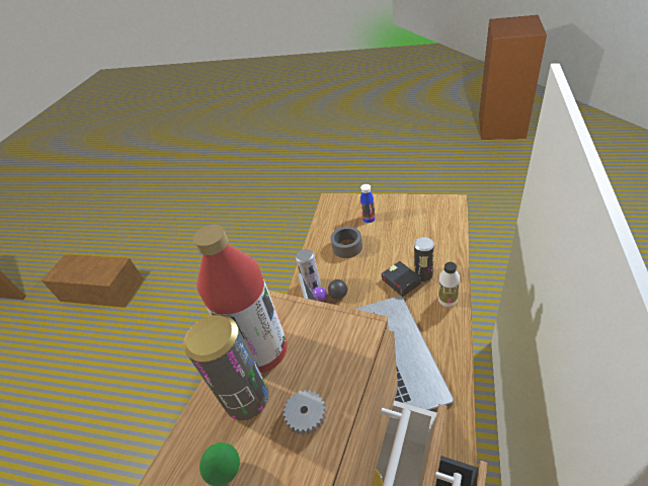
> Point (x=393, y=367) — depth? A rough figure will do. Spell it out.
fifty-eight centimetres
> Estimate the distance from the camera to point (x=278, y=475). A rough figure will do. Spell it out.
forty-three centimetres
> Depth estimate for the ball at (x=337, y=289), please. A rough figure will do. Spell it out.
one hundred nineteen centimetres
